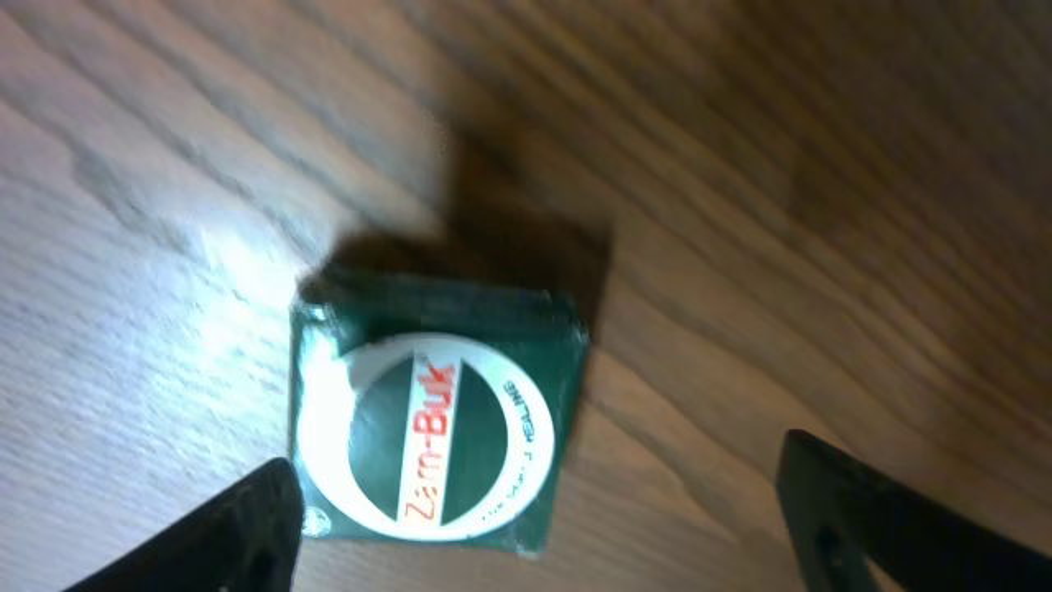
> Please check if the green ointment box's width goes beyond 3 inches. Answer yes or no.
No
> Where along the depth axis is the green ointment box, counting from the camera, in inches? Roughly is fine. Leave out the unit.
4
